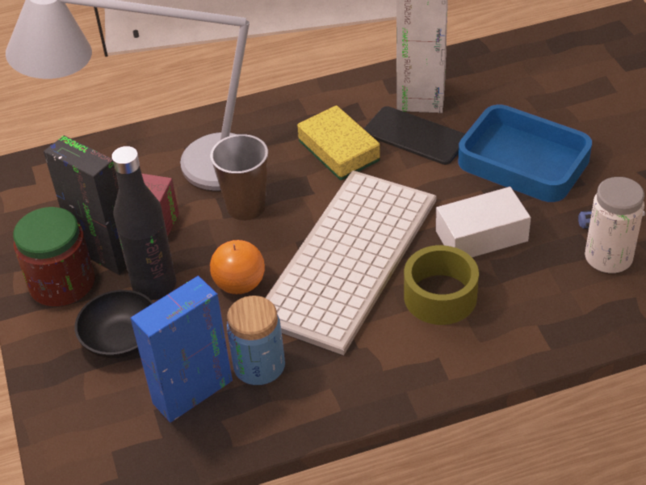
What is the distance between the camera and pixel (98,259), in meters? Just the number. 1.58
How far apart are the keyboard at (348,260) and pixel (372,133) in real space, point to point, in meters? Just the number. 0.27
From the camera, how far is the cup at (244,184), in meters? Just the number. 1.58
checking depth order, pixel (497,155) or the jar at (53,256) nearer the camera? jar at (53,256)
